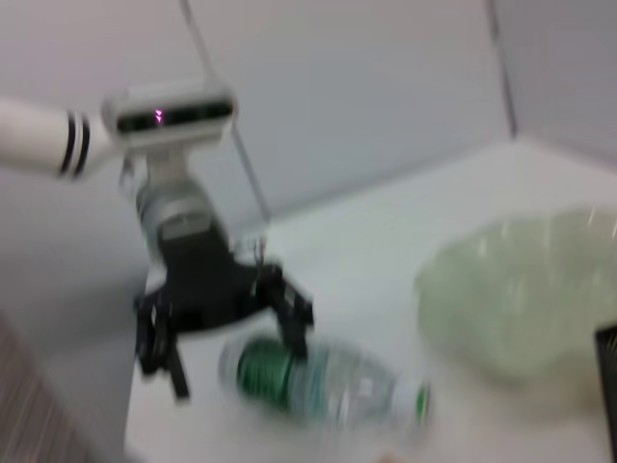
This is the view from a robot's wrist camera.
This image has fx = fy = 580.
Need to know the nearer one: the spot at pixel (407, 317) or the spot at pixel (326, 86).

the spot at pixel (407, 317)

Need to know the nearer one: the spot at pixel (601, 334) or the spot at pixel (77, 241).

the spot at pixel (601, 334)

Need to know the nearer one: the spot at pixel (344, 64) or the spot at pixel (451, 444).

the spot at pixel (451, 444)

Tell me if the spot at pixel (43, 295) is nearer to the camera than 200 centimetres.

yep

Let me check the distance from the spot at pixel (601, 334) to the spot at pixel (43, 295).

~81.1 centimetres

